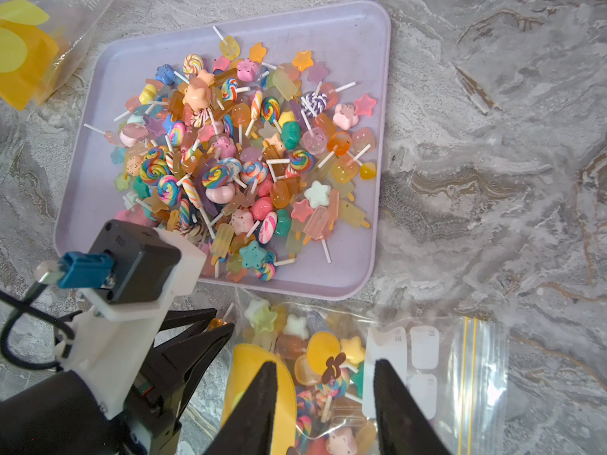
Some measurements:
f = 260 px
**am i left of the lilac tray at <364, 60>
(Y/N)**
Y

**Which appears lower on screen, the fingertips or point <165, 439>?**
In the photo, point <165, 439> appears lower than the fingertips.

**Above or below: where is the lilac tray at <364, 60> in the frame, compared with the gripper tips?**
In the frame, the lilac tray at <364, 60> is above the gripper tips.

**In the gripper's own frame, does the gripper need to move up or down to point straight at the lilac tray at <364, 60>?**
It's up.

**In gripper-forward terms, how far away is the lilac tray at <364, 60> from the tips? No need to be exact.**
Estimated 23cm.

